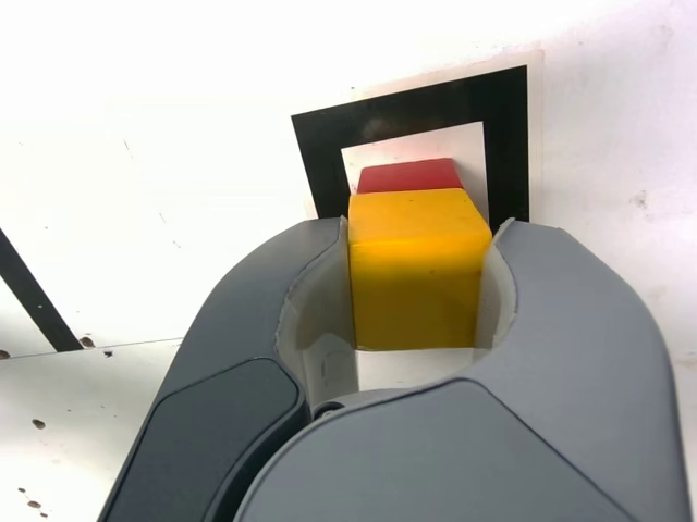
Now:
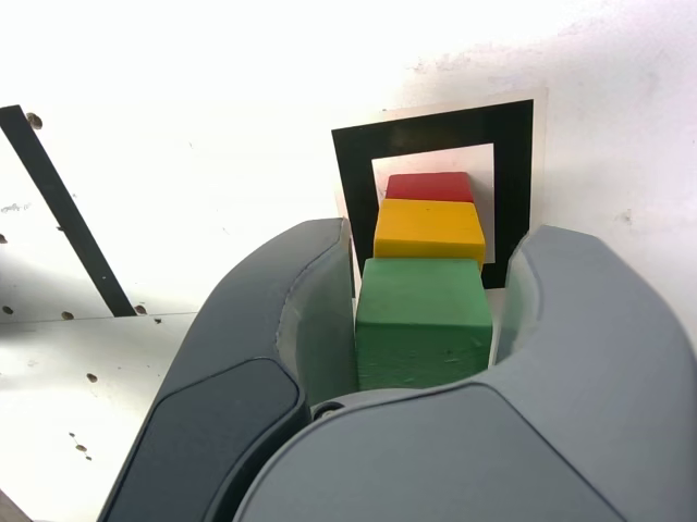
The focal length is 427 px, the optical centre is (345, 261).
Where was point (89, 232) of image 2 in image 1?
[17, 255]
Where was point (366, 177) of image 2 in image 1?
[336, 171]
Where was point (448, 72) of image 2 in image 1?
[424, 37]
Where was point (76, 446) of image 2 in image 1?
[29, 502]
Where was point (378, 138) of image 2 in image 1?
[347, 123]
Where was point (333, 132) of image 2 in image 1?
[293, 118]
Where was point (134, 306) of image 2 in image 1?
[79, 338]
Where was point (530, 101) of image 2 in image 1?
[523, 68]
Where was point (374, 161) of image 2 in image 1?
[343, 151]
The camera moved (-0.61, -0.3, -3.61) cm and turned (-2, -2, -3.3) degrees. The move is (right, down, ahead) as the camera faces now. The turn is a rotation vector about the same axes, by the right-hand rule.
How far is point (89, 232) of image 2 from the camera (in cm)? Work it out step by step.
In image 1: (17, 255)
Lens distortion: small
With the camera's turn undone = (17, 255) rotated by (2, 2, 3.3) degrees = (41, 222)
Shift in x = 41 − 89 = -48 px
Pixels from centre = 41 − 345 = -304 px
Depth = (focal length × move right − pixels from centre × move ahead) / shift = (427 × (-0.61) − (-304) × (-3.61)) / (-48) = (-260.47 − 1097.44) / (-48) = -1357.91 / (-48) = 28.3 cm
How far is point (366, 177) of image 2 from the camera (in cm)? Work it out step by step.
In image 1: (336, 171)
Lens distortion: small
With the camera's turn undone = (336, 171) rotated by (2, 2, 3.3) degrees = (357, 155)
Shift in y = 155 − 177 = -22 px
Pixels from centre = 155 − 261 = -106 px
Depth = (focal length × move down − pixels from centre × move ahead) / shift = (427 × (-0.3) − (-106) × (-3.61)) / (-22) = (-128.1 − 382.66) / (-22) = -510.76 / (-22) = 23.2 cm
